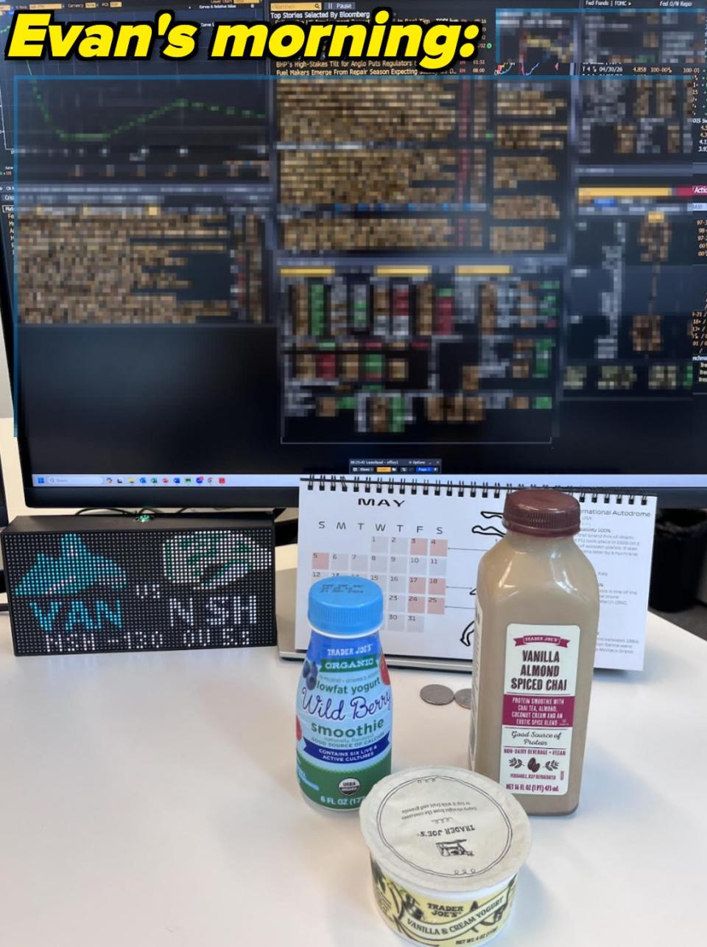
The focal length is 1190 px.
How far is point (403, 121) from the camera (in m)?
0.817
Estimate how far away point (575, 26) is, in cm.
81.2
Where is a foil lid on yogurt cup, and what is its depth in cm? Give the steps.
Position in the image: (445, 830)
Endpoints: (361, 813), (529, 846)
Span in the image = sqrt((529 - 361)**2 + (846 - 813)**2) = 171 px
Actual span ~ 9.0 cm
Distance from the camera = focal length * actual span / span in the image = 1190 * 9.0 / 171 = 62.6 cm
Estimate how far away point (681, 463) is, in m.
0.875
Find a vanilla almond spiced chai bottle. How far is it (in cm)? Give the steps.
Position in the image: (535, 654)
Endpoints: (529, 813), (537, 489)
Span in the image = sqrt((537 - 529)**2 + (813 - 489)**2) = 324 px
Actual span ~ 18.3 cm
Distance from the camera = focal length * actual span / span in the image = 1190 * 18.3 / 324 = 67.2 cm
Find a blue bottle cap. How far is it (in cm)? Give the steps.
Position in the image: (345, 605)
Endpoints: (309, 604), (382, 606)
Span in the image = sqrt((382 - 309)**2 + (606 - 604)**2) = 73 px
Actual span ~ 4.2 cm
Distance from the camera = focal length * actual span / span in the image = 1190 * 4.2 / 73 = 68.5 cm
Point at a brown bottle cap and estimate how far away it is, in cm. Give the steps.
Position in the image: (541, 512)
Endpoints: (504, 508), (578, 516)
Span in the image = sqrt((578 - 504)**2 + (516 - 508)**2) = 74 px
Actual span ~ 4.2 cm
Distance from the camera = focal length * actual span / span in the image = 1190 * 4.2 / 74 = 67.5 cm
